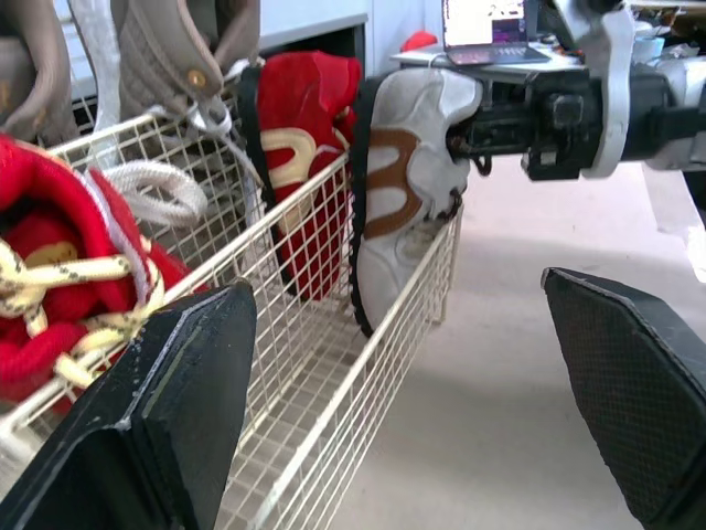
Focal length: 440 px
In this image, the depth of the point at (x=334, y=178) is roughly 260mm.
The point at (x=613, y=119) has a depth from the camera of 217mm.
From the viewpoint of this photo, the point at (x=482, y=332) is 334mm away.
